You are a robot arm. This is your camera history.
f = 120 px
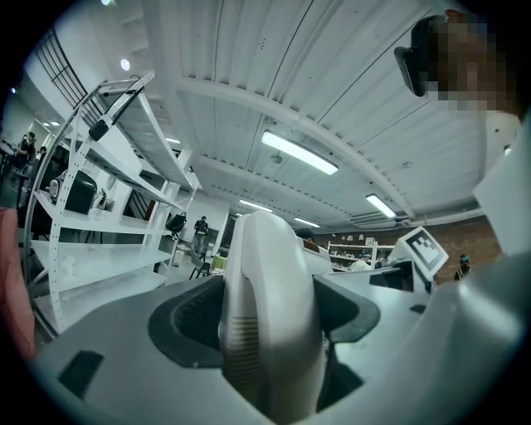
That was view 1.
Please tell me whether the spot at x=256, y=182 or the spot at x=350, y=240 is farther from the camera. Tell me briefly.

Probably the spot at x=350, y=240.

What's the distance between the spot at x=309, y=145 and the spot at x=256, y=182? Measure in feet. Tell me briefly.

Just about 5.6ft.

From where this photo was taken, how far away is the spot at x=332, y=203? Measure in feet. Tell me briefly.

Roughly 11.8ft.

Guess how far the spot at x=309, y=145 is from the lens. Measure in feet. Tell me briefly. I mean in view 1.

Somewhere near 6.2ft.

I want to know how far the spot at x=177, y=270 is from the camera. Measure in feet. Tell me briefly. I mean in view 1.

About 8.7ft from the camera.

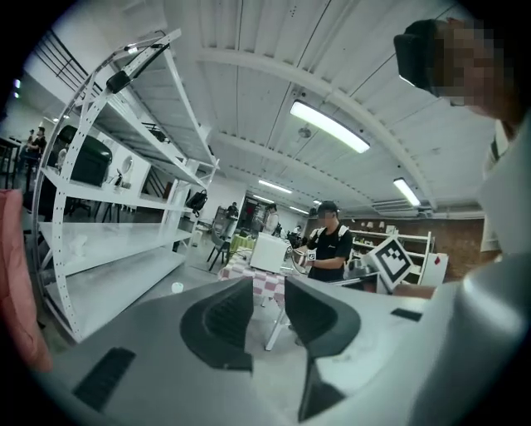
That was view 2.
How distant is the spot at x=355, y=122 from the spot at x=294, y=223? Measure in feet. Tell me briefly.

Just about 14.2ft.

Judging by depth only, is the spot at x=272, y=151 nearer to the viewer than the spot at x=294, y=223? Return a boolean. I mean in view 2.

true

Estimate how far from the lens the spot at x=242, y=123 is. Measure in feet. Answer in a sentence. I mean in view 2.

It's 7.4ft away.

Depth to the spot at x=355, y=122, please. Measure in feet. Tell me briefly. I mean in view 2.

4.6ft or so.

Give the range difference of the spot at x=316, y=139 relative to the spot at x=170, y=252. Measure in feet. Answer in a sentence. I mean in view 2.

It's 0.9ft farther away.

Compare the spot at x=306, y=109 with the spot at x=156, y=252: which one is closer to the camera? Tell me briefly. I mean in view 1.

The spot at x=306, y=109, it seems.

